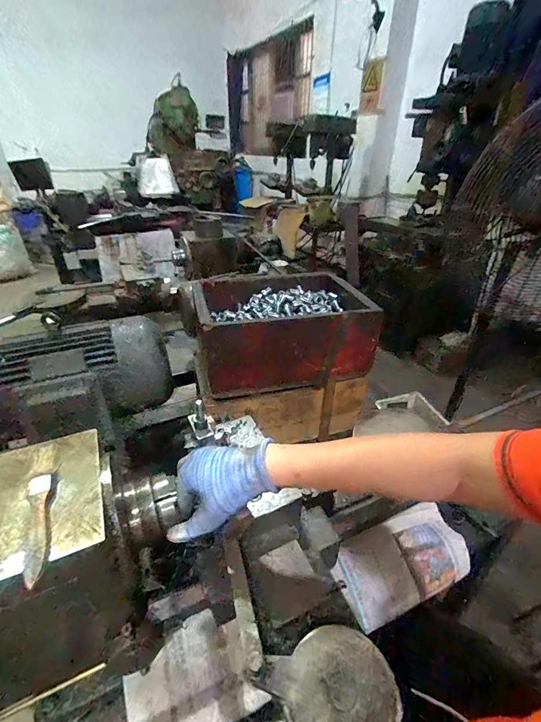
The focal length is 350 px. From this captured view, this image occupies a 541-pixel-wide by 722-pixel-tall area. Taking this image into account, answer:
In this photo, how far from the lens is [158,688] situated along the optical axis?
1.396 feet

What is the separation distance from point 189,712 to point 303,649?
21.8cm

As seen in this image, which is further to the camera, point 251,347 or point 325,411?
point 325,411

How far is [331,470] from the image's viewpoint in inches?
14.48

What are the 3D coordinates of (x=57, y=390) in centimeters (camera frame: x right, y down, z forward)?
(-33.9, 4.7, 55.2)

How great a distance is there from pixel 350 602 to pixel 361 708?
0.221 meters

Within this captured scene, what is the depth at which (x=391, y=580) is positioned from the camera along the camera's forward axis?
21.59 inches

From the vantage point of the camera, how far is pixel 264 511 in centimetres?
43.9

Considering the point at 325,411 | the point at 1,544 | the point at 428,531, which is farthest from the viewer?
the point at 325,411

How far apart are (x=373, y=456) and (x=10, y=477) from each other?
37.8cm

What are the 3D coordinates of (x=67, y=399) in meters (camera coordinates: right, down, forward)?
(-0.321, 0.061, 0.550)

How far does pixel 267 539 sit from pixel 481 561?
64.7 centimetres

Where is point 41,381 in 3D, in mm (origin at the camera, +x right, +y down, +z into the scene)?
(-373, 34, 567)

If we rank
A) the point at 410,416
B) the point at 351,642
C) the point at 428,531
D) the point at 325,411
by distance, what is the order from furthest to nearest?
1. the point at 325,411
2. the point at 410,416
3. the point at 428,531
4. the point at 351,642

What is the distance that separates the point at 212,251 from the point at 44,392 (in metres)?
0.954

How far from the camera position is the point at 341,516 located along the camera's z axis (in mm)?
503

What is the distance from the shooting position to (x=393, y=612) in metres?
0.517

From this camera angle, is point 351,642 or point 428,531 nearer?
point 351,642

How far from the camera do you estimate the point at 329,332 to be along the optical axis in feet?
2.204

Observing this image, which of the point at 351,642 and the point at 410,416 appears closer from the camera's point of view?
the point at 351,642

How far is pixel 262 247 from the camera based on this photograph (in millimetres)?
1380

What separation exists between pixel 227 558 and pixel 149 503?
4.53 inches

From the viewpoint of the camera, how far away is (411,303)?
89.8 cm
